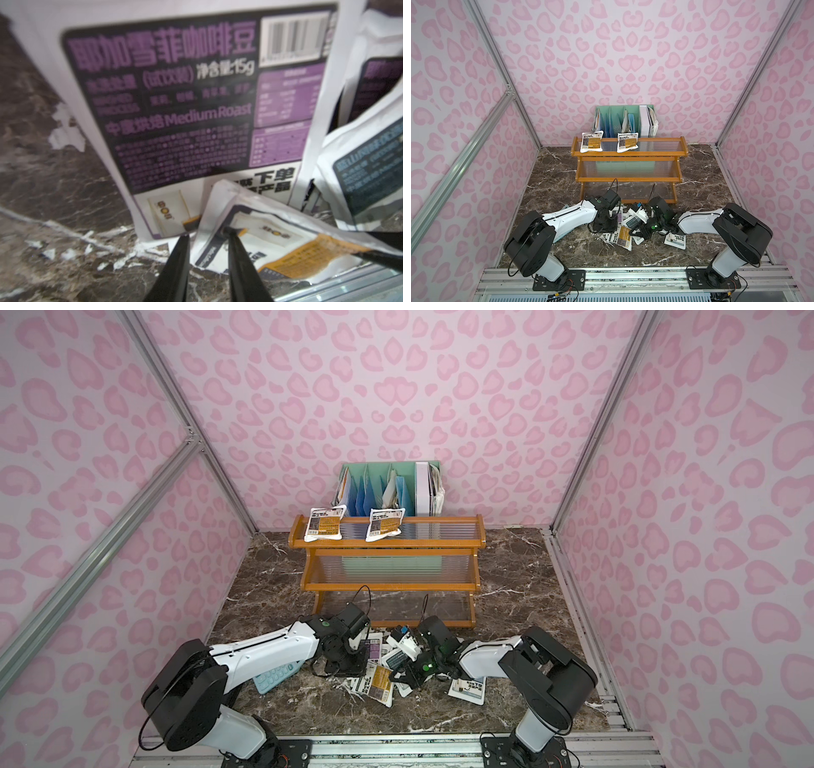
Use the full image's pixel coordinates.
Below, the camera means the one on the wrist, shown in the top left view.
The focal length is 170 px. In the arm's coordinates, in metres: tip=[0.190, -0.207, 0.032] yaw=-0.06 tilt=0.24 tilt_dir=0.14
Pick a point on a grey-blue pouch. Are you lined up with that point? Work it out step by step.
Grey-blue pouch: at (393, 155)
Going straight down, the gripper lands at: (207, 239)
Error right in the picture ≈ 0.097 m
Error up in the picture ≈ 0.046 m
Picture right, in the arm's axes = (cos(yaw), sin(yaw)) = (cos(-0.06), sin(-0.06)) = (0.998, -0.060)
Picture up, in the arm's axes = (-sin(yaw), cos(yaw)) = (0.060, 0.998)
Move = error right · picture right + error up · picture up = 0.097 · (0.998, -0.060) + 0.046 · (0.060, 0.998) = (0.100, 0.040) m
Target = tip + move = (0.190, -0.207) + (0.100, 0.040) = (0.290, -0.167) m
Length of the move = √(0.100² + 0.040²) = 0.108 m
Lined up (within 0.02 m)? 0.108 ≥ 0.02, so no
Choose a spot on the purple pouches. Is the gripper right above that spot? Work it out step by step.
Purple pouches: at (182, 102)
Going straight down, the gripper lands at: (207, 239)
Error right in the picture ≈ -0.010 m
Error up in the picture ≈ 0.075 m
Picture right, in the arm's axes = (cos(yaw), sin(yaw)) = (cos(-0.06), sin(-0.06)) = (0.998, -0.060)
Picture up, in the arm's axes = (-sin(yaw), cos(yaw)) = (0.060, 0.998)
Move = error right · picture right + error up · picture up = -0.010 · (0.998, -0.060) + 0.075 · (0.060, 0.998) = (-0.005, 0.075) m
Target = tip + move = (0.190, -0.207) + (-0.005, 0.075) = (0.185, -0.132) m
Length of the move = √((-0.005)² + 0.075²) = 0.075 m
Lined up (within 0.02 m)? 0.075 ≥ 0.02, so no
